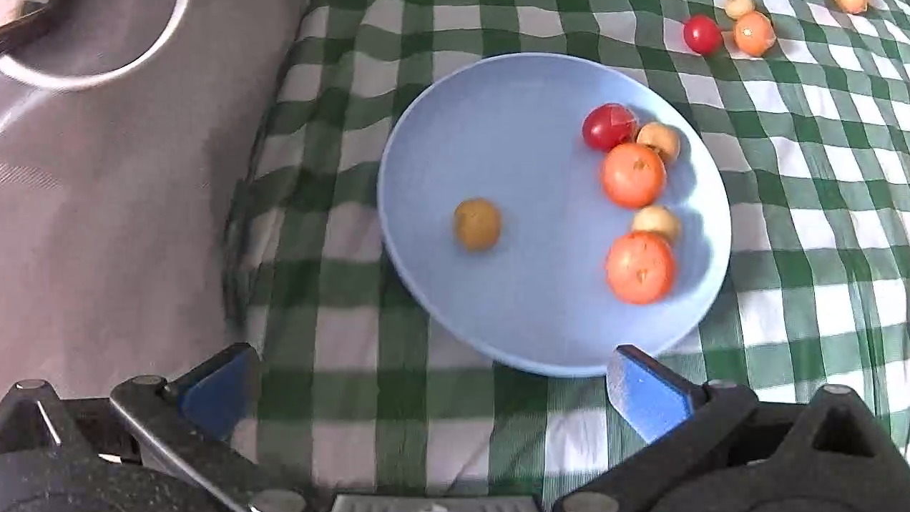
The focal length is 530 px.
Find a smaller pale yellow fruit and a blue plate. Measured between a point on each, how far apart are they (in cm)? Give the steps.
Smaller pale yellow fruit: pixel (473, 219), depth ~ 26.0 cm
Blue plate: pixel (493, 131), depth ~ 30.1 cm
Difference in the image plane ~ 5.2 cm
Depth difference = 30.1 - 26.0 = 4.1 cm
Distance = sqrt(difference in the image plane**2 + depth difference**2) = sqrt(5.2**2 + 4.1**2) = 6.6 cm
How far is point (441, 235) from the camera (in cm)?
26.8
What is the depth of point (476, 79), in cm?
30.2
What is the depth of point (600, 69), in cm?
30.6
